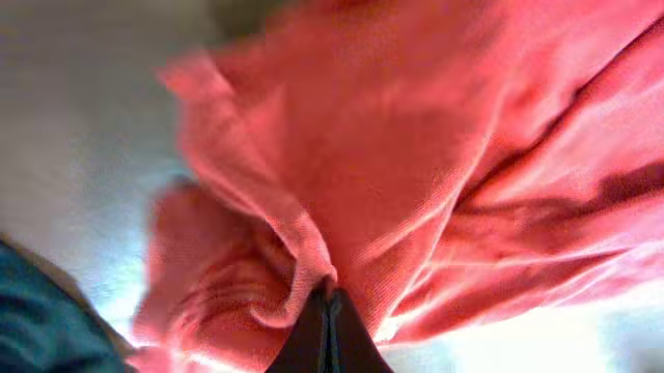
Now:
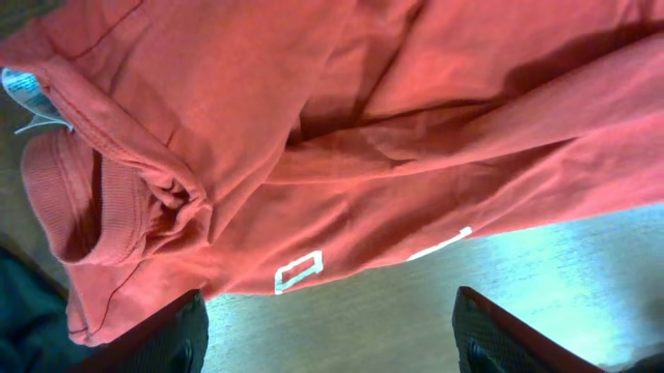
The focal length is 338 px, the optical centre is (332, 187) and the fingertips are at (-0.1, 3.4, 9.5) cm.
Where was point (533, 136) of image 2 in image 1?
[617, 242]
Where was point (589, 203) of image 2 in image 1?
[631, 294]
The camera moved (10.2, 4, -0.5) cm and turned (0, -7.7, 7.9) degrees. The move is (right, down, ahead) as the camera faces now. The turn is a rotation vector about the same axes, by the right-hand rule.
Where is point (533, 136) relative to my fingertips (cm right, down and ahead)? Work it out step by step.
Same point in image 1: (617, 242)
Lens distortion: small
Without the rotation = (617, 242) rotated by (0, 7.7, -7.9) degrees = (711, 201)
Disparity in x = 711 - 533 = 178 px
Pixels from centre = 711 - 332 = 379 px
Depth = (focal length * move right - pixels from centre * move ahead) / disparity = (338 * 10.2 - 379 * (-0.5)) / 178 = (3447.6 - (-189.5)) / 178 = 3637.1 / 178 = 20.4 cm
Right of the camera ≈ 12.3 cm
Down from the camera ≈ -3.1 cm
From the fingertips = (right, down, depth) - fingertips = (12.3, -3.1, 20.4) - (-0.1, 3.4, 9.5) = (12.4, -6.5, 10.9) cm
Between the fingers? no
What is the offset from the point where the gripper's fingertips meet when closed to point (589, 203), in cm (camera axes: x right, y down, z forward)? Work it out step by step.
Same point in image 1: (631, 294)
Lens distortion: small
Without the rotation = (631, 294) rotated by (0, 7.7, -7.9) degrees = (738, 258)
Disparity in x = 738 - 589 = 149 px
Pixels from centre = 738 - 332 = 406 px
Depth = (focal length * move right - pixels from centre * move ahead) / disparity = (338 * 10.2 - 406 * (-0.5)) / 149 = (3447.6 - (-203)) / 149 = 3650.6 / 149 = 24.5 cm
Right of the camera ≈ 18.9 cm
Down from the camera ≈ 1.2 cm
From the fingertips = (right, down, depth) - fingertips = (18.9, 1.2, 24.5) - (-0.1, 3.4, 9.5) = (19.0, -2.2, 15.0) cm
Between the fingers? no
